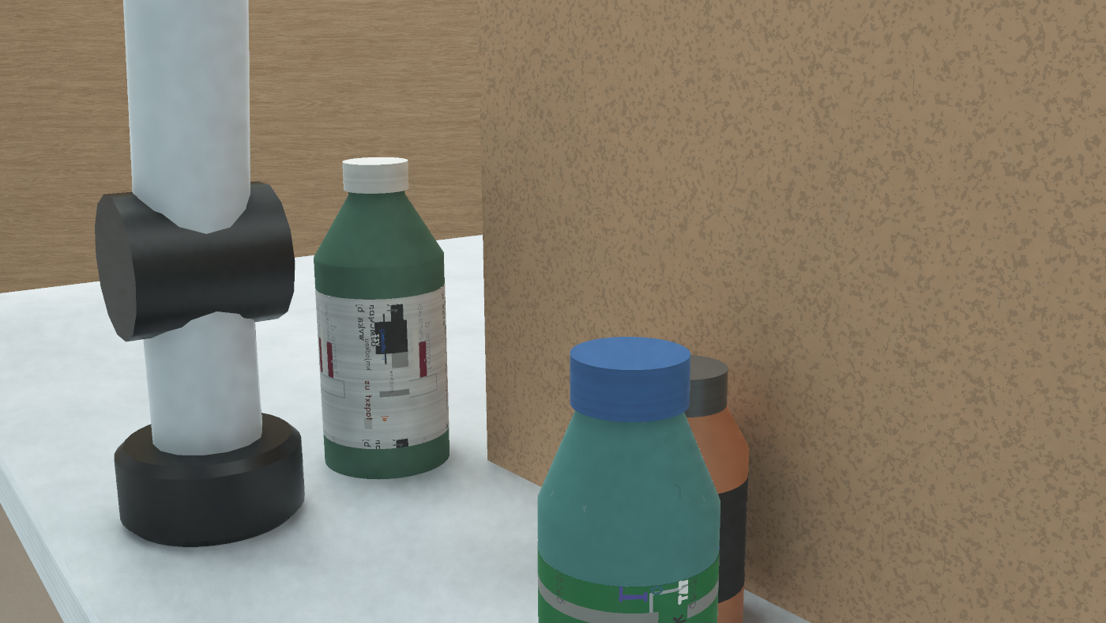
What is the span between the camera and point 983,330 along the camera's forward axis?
13.51 inches

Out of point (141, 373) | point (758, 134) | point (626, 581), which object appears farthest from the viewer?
point (141, 373)

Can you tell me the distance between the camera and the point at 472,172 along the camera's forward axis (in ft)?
11.543

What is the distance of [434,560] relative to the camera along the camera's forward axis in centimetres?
46.6

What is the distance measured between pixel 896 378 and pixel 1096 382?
6.6cm

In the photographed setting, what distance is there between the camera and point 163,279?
45.0 centimetres

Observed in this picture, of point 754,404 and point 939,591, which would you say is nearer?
point 939,591

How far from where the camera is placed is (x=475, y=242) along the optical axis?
3.697 ft

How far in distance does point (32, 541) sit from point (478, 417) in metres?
0.226

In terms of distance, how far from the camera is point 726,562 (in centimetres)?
39.8

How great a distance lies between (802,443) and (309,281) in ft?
2.072

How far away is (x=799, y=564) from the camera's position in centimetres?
41.6

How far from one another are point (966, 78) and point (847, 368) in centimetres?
10.1

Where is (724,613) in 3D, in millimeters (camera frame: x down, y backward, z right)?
(104, -402, 59)

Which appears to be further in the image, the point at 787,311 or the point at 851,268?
the point at 787,311

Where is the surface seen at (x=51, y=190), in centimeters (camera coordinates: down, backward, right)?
(-36.5, -355.4, -151.8)

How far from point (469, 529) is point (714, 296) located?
150mm

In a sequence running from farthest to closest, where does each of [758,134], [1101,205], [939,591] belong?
[758,134] > [939,591] > [1101,205]

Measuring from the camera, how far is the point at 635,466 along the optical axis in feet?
0.922

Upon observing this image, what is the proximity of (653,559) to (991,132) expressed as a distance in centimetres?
15.7

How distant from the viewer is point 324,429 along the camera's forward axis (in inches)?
22.14

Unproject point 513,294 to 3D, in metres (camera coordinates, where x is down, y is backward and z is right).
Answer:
(-0.008, -0.532, -0.018)

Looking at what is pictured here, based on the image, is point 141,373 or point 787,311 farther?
point 141,373
